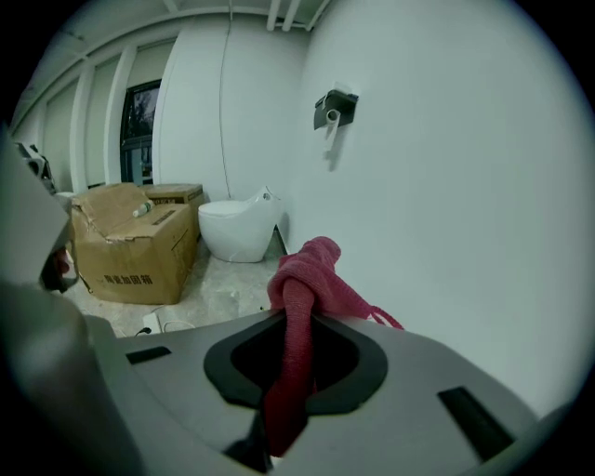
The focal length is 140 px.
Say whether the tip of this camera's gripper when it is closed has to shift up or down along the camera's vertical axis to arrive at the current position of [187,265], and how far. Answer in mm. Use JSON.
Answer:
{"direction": "down", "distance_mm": 135}

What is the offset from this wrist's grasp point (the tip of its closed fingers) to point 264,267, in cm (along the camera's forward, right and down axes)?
(104.2, -28.4, 18.0)

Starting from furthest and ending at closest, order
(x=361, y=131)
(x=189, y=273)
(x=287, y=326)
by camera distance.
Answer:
(x=189, y=273), (x=361, y=131), (x=287, y=326)

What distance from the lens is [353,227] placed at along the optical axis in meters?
0.451

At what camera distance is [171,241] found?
63.7 centimetres

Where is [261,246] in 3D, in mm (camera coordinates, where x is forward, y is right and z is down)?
(1105, -301, 59)

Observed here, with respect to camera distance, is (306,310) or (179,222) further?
(179,222)

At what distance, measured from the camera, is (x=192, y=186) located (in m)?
1.081

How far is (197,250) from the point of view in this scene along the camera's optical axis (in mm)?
1117

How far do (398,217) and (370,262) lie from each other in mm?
149

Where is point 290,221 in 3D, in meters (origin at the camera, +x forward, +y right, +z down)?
(1.193, -0.074, -0.152)

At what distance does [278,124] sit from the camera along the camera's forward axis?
1154mm

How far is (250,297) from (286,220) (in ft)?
2.429

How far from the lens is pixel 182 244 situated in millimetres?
785

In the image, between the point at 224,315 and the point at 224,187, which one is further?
the point at 224,187

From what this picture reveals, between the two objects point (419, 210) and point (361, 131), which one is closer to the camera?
point (419, 210)

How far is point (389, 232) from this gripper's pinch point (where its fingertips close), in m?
0.321

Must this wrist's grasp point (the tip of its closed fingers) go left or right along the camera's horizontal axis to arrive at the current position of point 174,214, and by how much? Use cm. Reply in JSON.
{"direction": "left", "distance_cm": 76.4}

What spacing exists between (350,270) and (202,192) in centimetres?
154.5

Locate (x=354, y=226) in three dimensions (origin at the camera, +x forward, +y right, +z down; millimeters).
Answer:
(445, 183, -43)

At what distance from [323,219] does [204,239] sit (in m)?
0.969

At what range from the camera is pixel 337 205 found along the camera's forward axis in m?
0.539

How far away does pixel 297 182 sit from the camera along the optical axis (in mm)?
1026

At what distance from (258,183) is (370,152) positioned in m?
1.260

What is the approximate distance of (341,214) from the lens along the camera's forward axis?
1.685 ft

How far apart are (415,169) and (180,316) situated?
3.781ft

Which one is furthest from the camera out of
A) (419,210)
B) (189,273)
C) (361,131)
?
(189,273)
